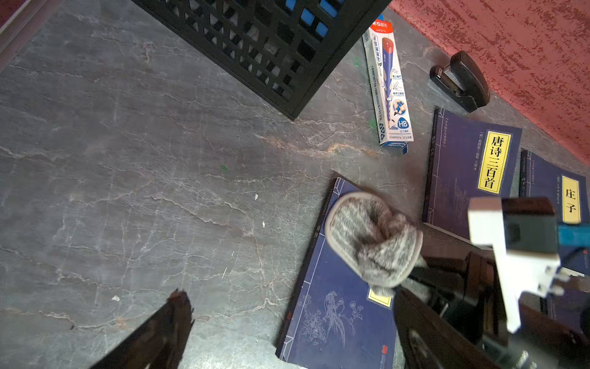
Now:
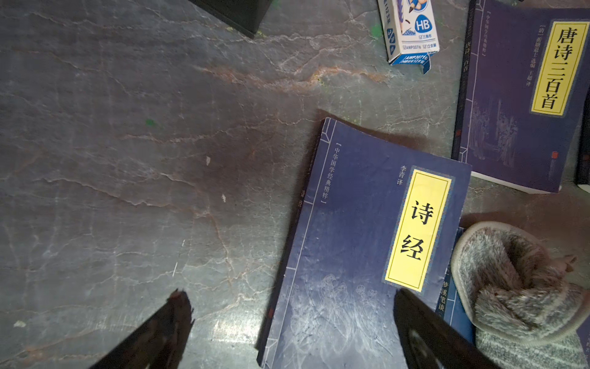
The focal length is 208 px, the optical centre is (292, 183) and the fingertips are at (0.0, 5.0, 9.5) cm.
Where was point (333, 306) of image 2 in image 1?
[333, 316]
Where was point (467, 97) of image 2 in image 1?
[433, 173]
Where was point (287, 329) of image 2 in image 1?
[300, 330]
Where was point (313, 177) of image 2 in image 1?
[326, 217]
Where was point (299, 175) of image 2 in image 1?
[315, 214]
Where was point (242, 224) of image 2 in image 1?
[273, 245]
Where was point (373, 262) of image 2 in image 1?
[361, 284]
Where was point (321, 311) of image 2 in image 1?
[325, 320]
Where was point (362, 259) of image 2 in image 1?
[355, 281]
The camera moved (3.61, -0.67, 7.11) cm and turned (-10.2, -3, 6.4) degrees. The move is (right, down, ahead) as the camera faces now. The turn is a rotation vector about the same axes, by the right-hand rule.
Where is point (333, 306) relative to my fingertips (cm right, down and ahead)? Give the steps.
Same point in image 1: (333, 316)
Lens distortion: small
Corrected for the turn = (333, 316) rotated by (10.2, 3, -6.4) degrees = (352, 265)
Disparity in y = 265 - 306 = -41 px
Pixels from centre = 265 - 183 = 82 px
Depth = (focal length * move down - pixels from centre * move ahead) / disparity = (208 * (-0.67) - 82 * 7.11) / (-41) = (-139.36 - 583.02) / (-41) = -722.38 / (-41) = 17.6 cm
Right of the camera ~ 3.4 cm
Down from the camera ~ 9.8 cm
From the fingertips = (right, down, depth) - fingertips = (3.4, 9.8, 17.6) - (0.0, 5.0, 9.5) = (3.4, 4.8, 8.1) cm
Between the fingers? no
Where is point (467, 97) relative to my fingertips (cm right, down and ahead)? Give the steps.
Same point in image 1: (433, 173)
Lens distortion: small, but non-square pixels can throw off triangulation
Depth ~ 21.9 cm
Right of the camera ~ 18.5 cm
Down from the camera ~ -8.4 cm
From the fingertips = (right, down, depth) - fingertips = (18.5, -8.4, 21.9) - (0.0, 5.0, 9.5) = (18.5, -13.4, 12.4) cm
Between the fingers? no
